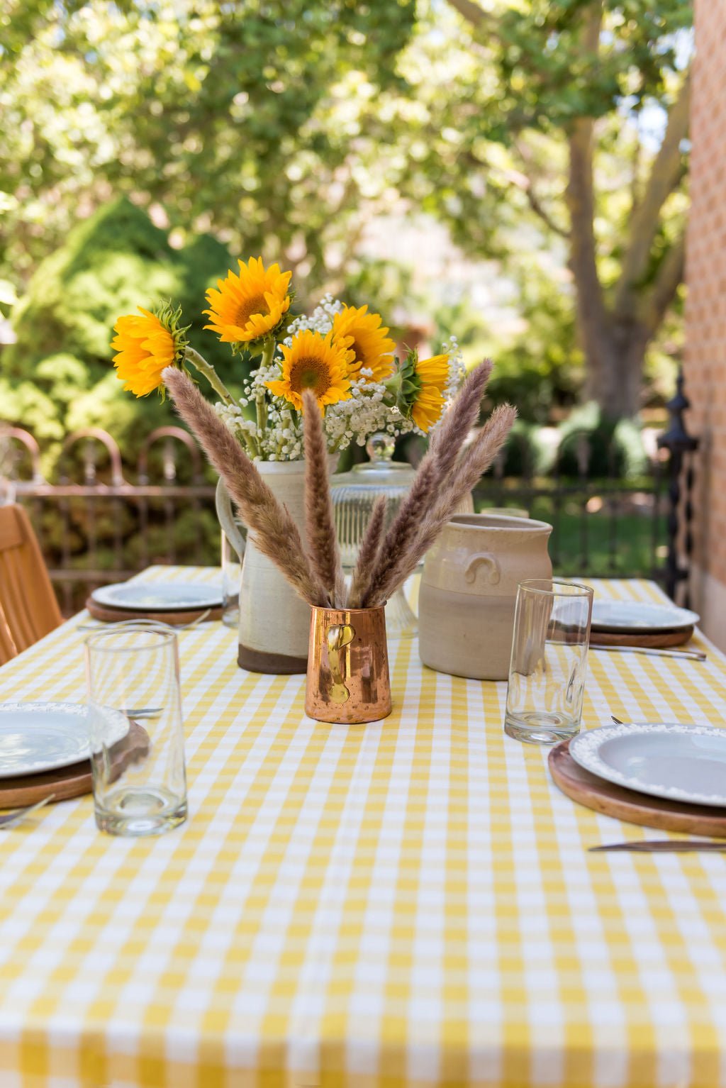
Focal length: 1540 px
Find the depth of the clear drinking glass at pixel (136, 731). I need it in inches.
50.1 in.
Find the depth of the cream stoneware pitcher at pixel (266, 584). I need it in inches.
65.8 in.
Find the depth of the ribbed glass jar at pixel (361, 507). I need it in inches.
71.0 in.
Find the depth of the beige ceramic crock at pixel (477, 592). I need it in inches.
64.6 in.
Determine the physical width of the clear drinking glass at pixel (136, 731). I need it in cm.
7.6 cm.
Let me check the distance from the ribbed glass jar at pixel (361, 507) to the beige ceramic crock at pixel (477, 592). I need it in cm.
22.5 cm.
